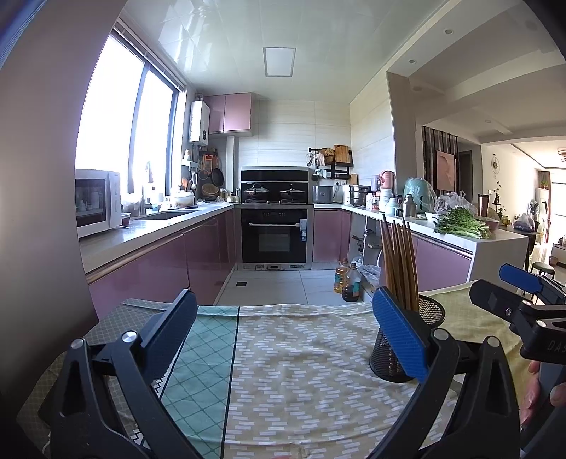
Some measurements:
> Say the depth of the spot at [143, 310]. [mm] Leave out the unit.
340
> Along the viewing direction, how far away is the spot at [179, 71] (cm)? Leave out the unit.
162.9
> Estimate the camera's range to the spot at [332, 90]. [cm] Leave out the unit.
228.5
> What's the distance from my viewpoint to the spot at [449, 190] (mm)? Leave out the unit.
2903
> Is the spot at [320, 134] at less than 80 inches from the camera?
nope
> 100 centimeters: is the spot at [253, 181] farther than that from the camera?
yep
